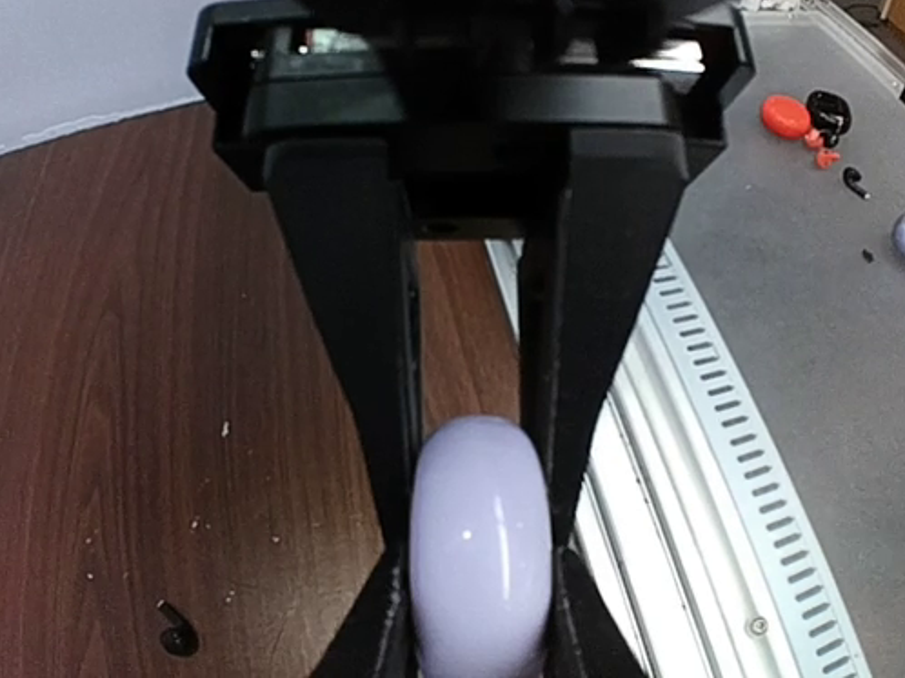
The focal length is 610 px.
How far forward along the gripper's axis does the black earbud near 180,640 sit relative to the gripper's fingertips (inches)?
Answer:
That'd be 3.2 inches.
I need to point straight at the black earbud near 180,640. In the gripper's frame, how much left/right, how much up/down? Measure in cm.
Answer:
You'd move 15.1 centimeters to the left and 19.1 centimeters down.
